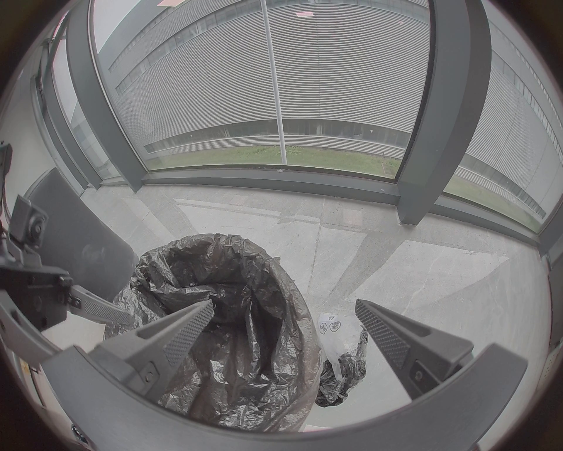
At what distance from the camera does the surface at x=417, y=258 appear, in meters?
0.345
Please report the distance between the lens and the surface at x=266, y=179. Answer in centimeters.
54.9
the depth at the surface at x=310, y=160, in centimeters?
53.2
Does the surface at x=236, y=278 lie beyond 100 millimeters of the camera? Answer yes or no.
Yes
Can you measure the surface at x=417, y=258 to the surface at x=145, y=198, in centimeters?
125.6
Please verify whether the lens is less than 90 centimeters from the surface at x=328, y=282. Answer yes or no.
Yes
